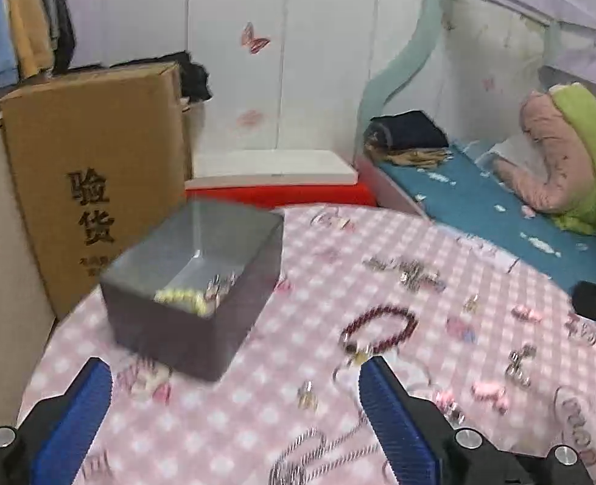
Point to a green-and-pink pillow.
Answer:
(584,165)

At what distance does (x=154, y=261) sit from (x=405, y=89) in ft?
5.357

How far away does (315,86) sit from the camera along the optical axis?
1.542 m

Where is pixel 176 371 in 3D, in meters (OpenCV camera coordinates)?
(-0.086, 0.093, 0.248)

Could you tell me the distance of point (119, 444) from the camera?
19.1 centimetres

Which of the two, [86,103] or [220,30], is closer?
[86,103]

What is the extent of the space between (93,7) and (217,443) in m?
1.523

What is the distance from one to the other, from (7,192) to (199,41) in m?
0.960

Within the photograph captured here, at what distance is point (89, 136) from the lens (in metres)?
0.763

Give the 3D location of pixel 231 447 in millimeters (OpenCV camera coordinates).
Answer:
(-37, 126, 205)

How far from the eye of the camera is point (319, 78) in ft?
5.003

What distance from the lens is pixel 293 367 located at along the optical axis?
0.267 meters

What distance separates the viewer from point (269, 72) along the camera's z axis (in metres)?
1.465

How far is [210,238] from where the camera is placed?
1.186ft

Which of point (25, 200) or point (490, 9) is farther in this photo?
point (490, 9)

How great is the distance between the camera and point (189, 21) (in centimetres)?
126.7

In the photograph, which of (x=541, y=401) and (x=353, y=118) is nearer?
(x=541, y=401)

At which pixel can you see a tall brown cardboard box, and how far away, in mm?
[95,171], 816 mm

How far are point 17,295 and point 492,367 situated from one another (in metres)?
1.038
